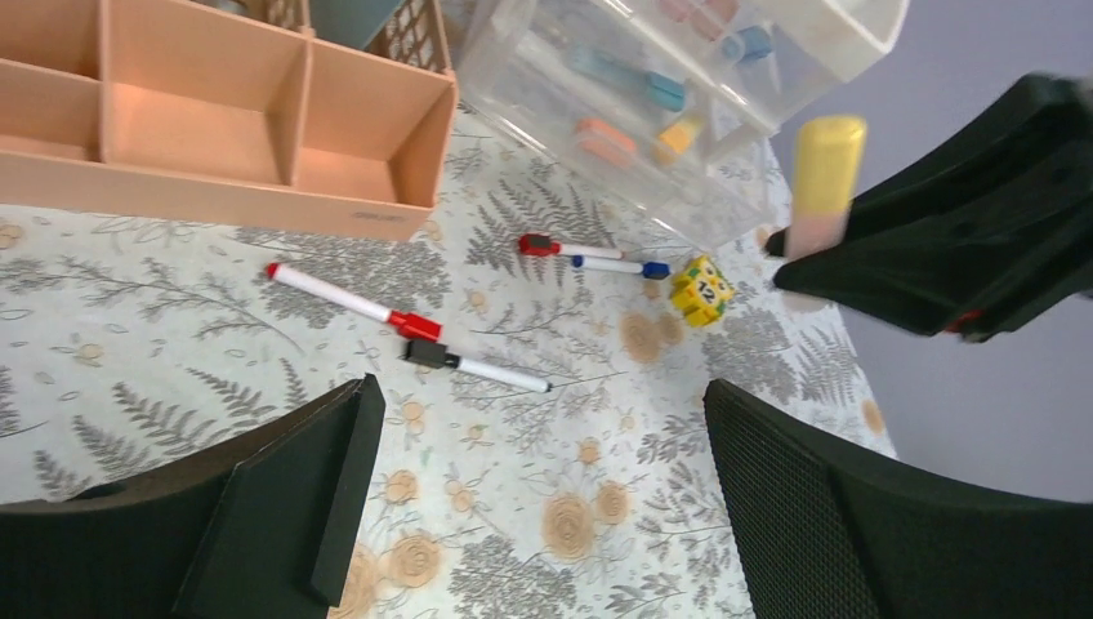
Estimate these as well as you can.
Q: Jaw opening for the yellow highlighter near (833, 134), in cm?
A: 2.4 cm
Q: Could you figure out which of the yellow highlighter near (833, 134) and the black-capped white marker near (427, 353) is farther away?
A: The black-capped white marker
